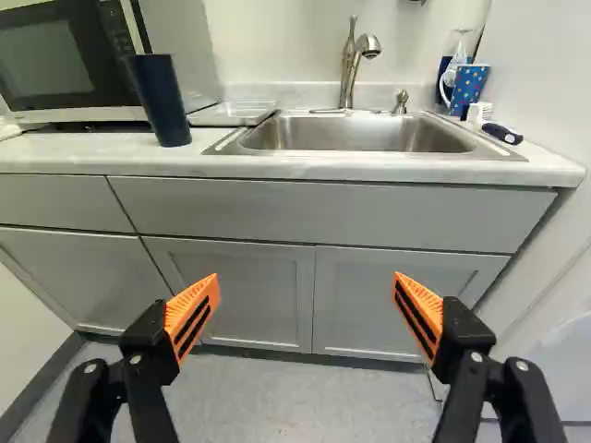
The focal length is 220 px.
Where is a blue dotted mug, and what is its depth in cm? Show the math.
Location: (471, 77)
Edge pixels: (454, 87), (480, 92)
Size in the image = √((480 - 454)² + (92 - 87)²) = 26 px
Physical size ≈ 7.6 cm
Depth = focal length × physical size / size in the image = 220 × 7.6 / 26 = 64.3 cm
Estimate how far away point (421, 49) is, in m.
0.751
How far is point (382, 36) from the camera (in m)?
0.741
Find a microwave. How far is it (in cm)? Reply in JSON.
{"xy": [65, 48], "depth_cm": 47.6}
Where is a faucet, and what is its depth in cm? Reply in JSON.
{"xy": [367, 46], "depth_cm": 54.0}
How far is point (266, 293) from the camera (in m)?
0.651
